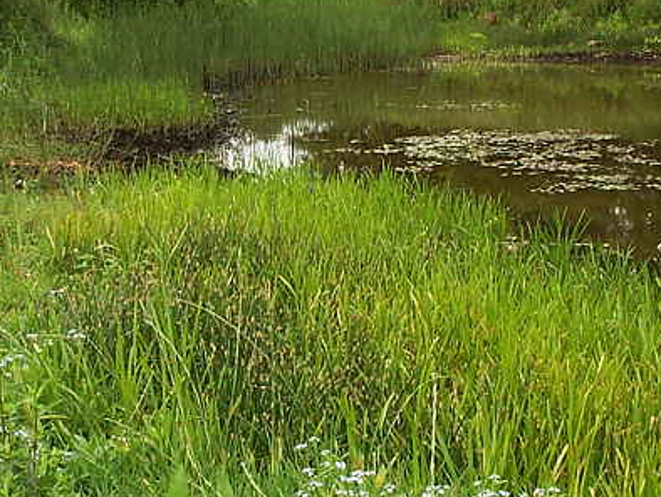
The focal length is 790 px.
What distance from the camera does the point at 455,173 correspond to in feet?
21.0

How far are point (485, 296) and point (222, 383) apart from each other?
1274mm

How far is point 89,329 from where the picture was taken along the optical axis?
2.50 meters

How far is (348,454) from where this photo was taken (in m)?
1.92

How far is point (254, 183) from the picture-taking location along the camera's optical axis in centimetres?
494

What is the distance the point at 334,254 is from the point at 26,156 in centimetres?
325

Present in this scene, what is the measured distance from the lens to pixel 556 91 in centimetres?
1145

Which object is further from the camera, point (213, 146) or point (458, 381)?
point (213, 146)

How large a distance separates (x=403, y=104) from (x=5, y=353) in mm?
8027

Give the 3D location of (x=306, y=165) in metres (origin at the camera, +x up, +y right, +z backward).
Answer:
(0.66, -0.19, -6.19)

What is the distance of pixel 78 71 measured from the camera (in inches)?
316

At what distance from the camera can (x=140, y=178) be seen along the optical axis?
4.94 metres

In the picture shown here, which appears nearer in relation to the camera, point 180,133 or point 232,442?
point 232,442

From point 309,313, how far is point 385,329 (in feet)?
0.87

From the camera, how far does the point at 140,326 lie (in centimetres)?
253

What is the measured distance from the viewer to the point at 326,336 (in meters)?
2.61

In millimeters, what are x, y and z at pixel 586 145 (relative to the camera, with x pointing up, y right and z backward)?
(970, 2358, -7516)

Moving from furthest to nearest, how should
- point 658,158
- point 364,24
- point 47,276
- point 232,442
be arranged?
point 364,24, point 658,158, point 47,276, point 232,442

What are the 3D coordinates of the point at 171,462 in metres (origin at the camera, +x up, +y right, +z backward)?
(-0.49, -0.36, -1.82)

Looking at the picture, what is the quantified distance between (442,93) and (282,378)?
9278 millimetres

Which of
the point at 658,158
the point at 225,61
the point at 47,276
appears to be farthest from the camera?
the point at 225,61

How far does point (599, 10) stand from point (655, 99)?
8258 millimetres

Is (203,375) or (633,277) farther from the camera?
(633,277)
